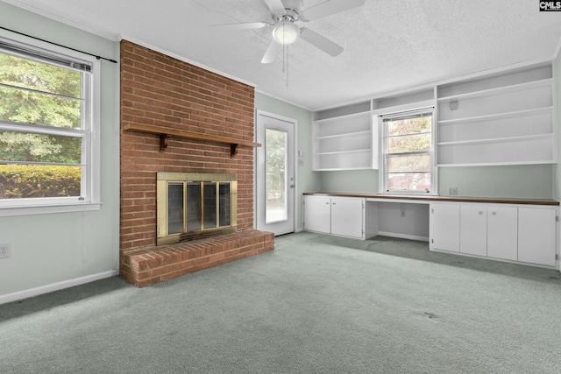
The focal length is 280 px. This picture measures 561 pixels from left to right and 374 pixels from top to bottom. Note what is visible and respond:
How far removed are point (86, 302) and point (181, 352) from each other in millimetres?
1255

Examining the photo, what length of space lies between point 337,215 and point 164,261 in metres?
3.19

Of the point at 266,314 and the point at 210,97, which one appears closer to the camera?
the point at 266,314

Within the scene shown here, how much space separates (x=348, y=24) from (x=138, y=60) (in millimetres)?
2282

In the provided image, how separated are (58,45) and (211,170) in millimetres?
2029

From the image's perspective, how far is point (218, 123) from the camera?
3965 millimetres

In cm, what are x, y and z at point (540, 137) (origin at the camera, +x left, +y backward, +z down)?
(-339, -360, -65)

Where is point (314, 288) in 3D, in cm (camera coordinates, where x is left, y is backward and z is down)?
(-32, -262, 96)

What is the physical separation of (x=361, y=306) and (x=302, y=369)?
0.93 m

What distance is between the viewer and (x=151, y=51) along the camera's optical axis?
317cm

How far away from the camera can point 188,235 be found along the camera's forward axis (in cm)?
347

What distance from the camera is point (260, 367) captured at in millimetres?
1506

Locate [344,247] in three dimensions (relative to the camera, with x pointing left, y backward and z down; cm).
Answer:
(-98, -427, 94)

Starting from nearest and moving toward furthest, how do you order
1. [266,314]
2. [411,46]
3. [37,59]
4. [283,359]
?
[283,359] → [266,314] → [37,59] → [411,46]

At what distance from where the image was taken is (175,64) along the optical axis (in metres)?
3.41

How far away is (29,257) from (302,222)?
415 cm

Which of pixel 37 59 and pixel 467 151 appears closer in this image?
pixel 37 59

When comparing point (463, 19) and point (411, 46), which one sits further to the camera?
point (411, 46)

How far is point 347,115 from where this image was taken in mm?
5543

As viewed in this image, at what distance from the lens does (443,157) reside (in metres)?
4.37

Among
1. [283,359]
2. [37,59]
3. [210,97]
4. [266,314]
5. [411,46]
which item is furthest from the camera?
[210,97]

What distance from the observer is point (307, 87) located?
4508 millimetres

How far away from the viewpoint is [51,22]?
2564 mm
